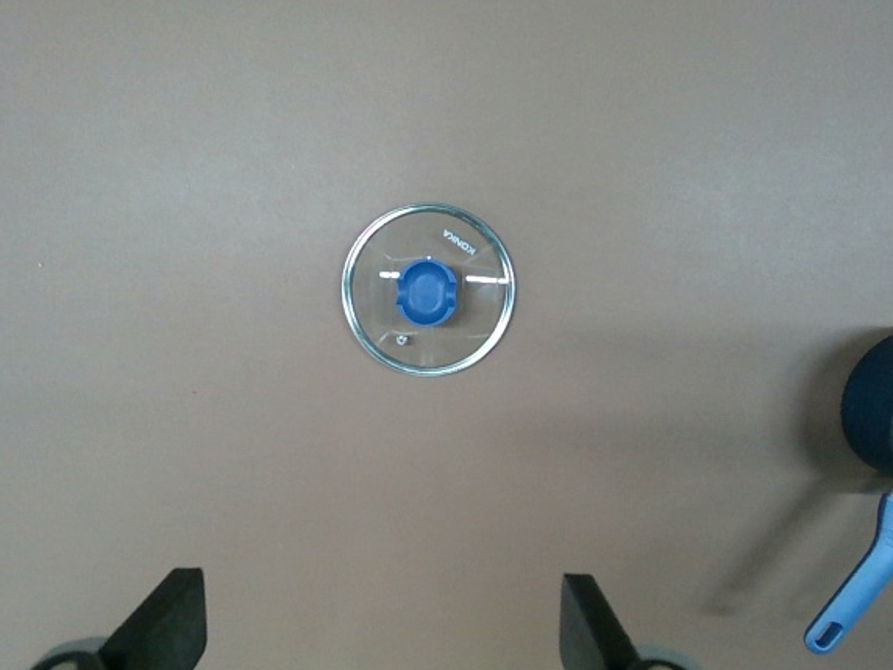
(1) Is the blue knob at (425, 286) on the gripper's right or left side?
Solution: The answer is right.
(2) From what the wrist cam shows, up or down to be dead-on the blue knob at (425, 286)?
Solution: The answer is up.
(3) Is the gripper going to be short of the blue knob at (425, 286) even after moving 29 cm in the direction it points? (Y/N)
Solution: Y
